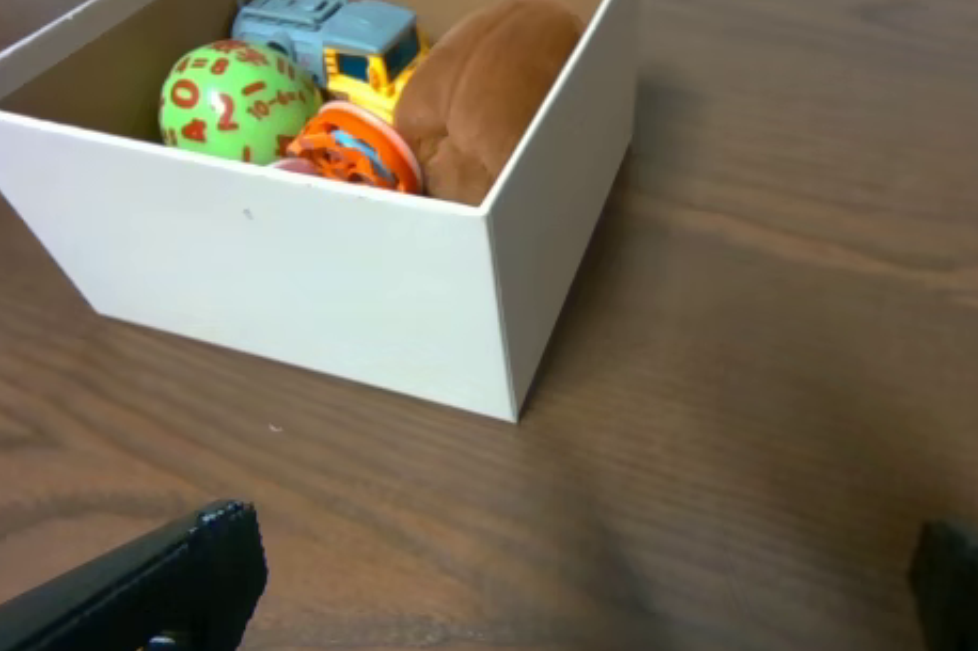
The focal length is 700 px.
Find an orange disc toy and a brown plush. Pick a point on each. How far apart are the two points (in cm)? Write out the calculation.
Orange disc toy: at (346, 141), depth ~ 26.2 cm
Brown plush: at (485, 77), depth ~ 26.1 cm
Gap across the image ~ 5.8 cm
Depth gap = 26.2 - 26.1 = 0.1 cm
Total distance = sqrt(gap across the image**2 + depth gap**2) = sqrt(5.8**2 + 0.1**2) = 5.8 cm
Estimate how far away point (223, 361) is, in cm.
27.4
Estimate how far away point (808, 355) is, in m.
0.28
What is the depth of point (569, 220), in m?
0.27
